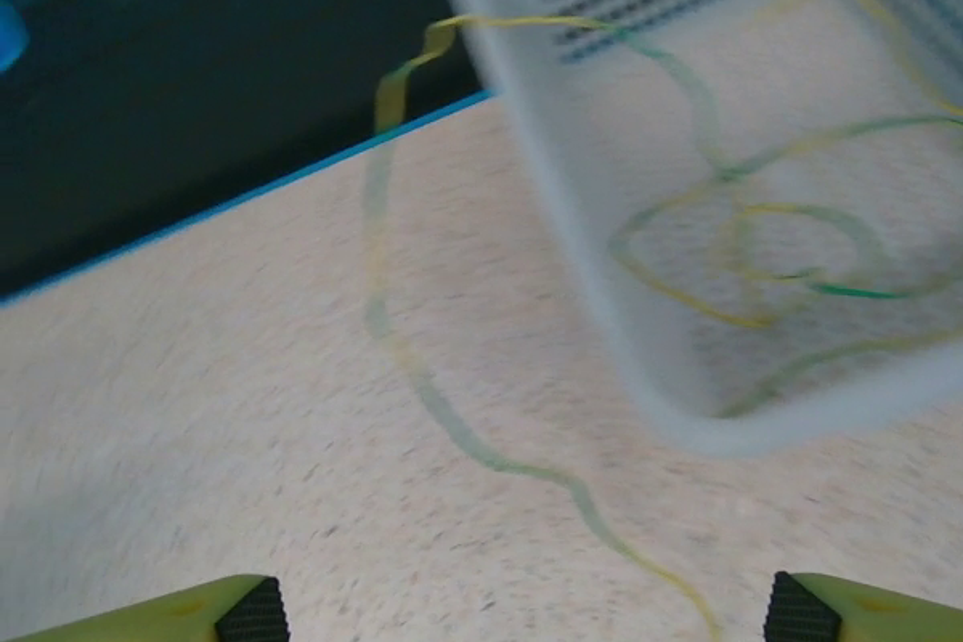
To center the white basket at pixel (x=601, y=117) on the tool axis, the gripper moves 5.2 centimeters right and 4.0 centimeters up.
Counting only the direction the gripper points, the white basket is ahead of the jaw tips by 37.2 centimeters.
